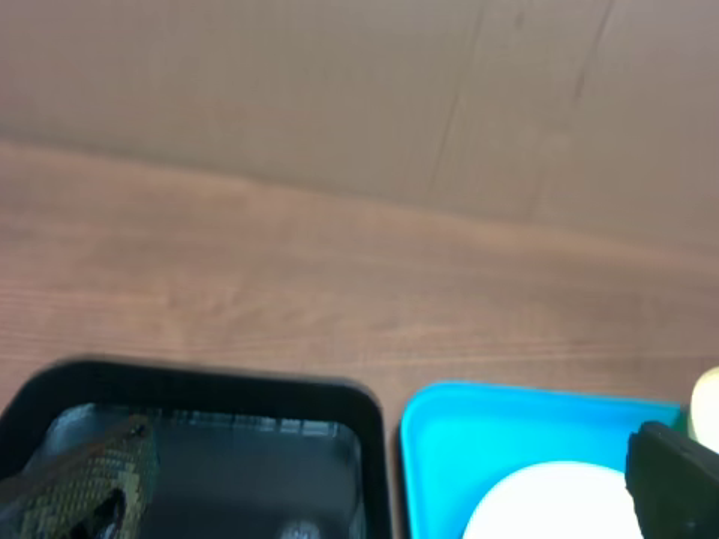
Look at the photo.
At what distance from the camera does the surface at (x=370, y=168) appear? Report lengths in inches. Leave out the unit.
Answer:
24.6
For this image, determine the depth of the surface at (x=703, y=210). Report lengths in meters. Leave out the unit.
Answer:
0.665
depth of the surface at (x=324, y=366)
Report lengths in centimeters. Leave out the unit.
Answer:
36.3
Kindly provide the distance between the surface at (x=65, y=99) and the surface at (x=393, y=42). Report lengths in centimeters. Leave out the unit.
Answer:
38.0
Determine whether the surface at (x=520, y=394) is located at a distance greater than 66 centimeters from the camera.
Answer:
No
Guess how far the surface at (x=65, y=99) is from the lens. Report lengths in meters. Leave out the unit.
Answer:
0.577
